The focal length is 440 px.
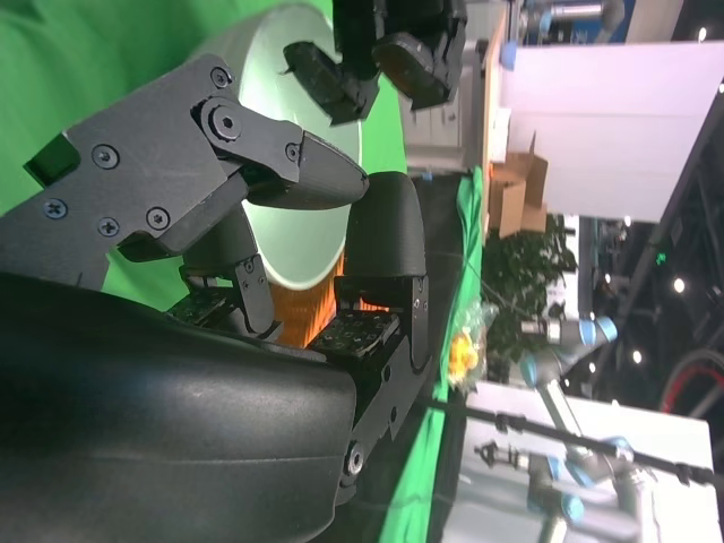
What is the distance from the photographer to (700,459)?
174.3 cm

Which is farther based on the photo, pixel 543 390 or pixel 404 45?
pixel 543 390

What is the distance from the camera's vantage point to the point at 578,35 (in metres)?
2.86

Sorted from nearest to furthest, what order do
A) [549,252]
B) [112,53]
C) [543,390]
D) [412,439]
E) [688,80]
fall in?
[112,53] → [412,439] → [543,390] → [688,80] → [549,252]

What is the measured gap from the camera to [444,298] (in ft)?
3.96

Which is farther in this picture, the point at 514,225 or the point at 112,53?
the point at 514,225

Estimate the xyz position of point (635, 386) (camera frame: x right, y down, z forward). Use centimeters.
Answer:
(315.7, 136.3, 511.7)

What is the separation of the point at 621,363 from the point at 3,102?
622.5cm

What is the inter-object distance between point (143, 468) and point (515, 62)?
284.1 cm

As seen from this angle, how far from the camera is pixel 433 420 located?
1.03m

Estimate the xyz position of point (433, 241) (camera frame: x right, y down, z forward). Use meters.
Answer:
(0.201, -0.089, 1.334)

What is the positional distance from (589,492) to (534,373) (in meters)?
0.43

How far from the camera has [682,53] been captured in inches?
87.28

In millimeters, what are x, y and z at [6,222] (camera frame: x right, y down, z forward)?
(-62, -8, 75)

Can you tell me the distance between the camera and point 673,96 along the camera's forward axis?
7.718 ft

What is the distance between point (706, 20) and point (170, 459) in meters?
5.57

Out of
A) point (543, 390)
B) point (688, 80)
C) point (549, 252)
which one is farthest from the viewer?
point (549, 252)

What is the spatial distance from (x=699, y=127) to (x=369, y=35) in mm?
2901

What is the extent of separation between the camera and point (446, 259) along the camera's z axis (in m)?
1.29

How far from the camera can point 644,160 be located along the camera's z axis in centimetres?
262.7

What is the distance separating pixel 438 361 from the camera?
1093 mm

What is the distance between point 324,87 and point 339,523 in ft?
2.69

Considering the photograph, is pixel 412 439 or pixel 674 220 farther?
pixel 674 220
